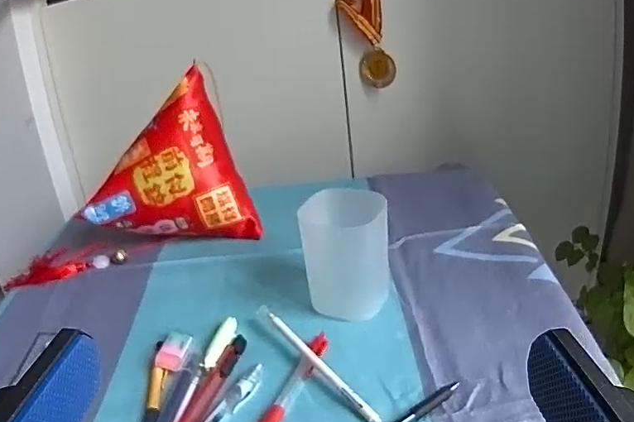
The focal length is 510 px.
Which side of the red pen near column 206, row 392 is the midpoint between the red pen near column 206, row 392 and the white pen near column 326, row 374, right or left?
Right.
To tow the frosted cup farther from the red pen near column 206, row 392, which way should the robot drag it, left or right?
Right.
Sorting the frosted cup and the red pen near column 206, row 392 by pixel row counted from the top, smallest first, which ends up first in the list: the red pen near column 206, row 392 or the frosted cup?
The frosted cup.
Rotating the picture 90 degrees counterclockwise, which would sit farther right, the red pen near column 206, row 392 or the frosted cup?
The red pen.
